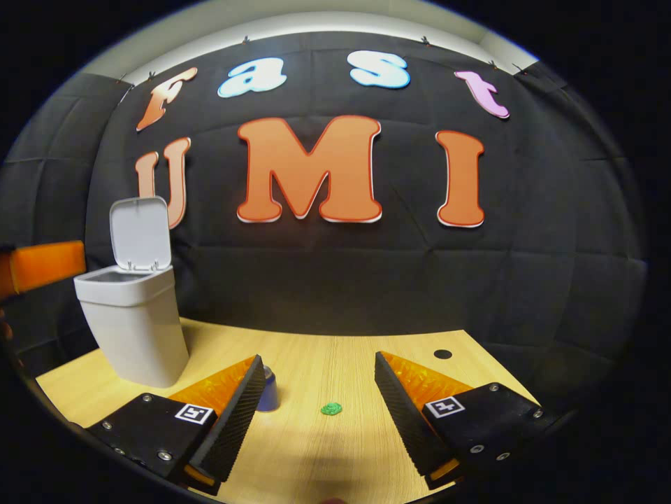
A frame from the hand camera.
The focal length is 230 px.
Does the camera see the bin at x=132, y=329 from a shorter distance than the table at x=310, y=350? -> yes
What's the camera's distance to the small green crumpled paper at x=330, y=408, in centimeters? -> approx. 31 cm
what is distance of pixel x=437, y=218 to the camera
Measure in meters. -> approx. 0.55 m
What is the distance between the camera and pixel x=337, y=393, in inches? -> approx. 14 in
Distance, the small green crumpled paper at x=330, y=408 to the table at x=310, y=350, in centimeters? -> approx. 23 cm
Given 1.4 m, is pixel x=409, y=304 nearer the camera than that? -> yes
